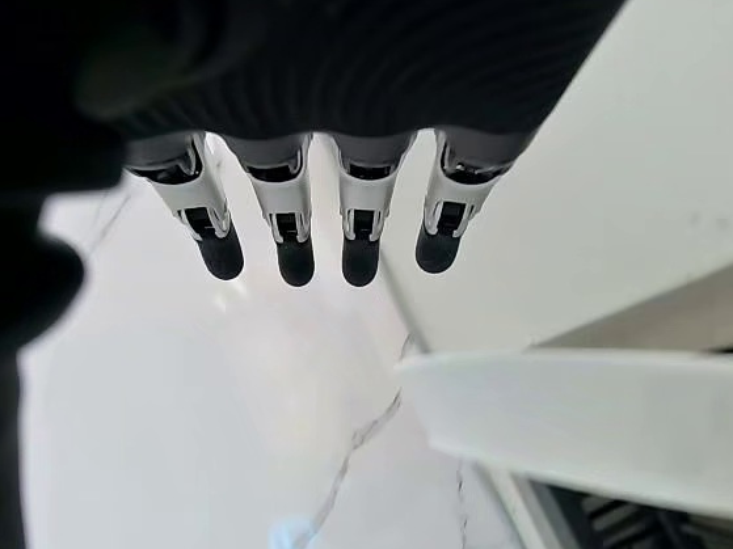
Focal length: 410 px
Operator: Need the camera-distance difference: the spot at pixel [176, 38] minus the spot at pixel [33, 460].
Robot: -44.7 cm
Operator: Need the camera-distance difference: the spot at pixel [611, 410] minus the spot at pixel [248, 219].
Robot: -43.0 cm
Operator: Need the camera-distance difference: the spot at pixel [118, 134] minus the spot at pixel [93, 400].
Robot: -44.8 cm
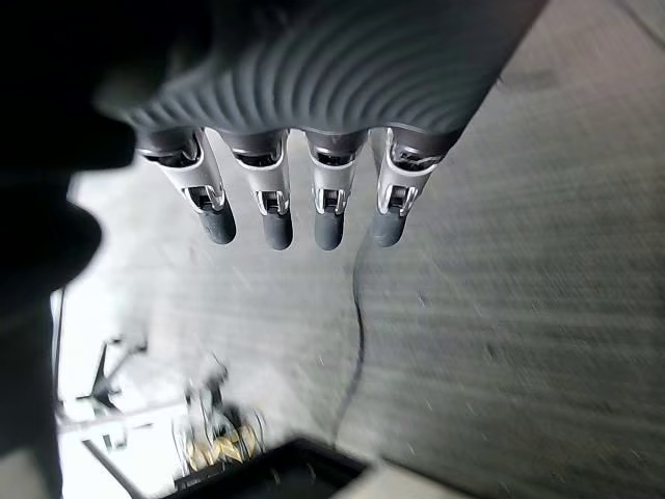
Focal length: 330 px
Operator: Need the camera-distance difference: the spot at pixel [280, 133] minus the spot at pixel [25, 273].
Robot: 3.3 cm
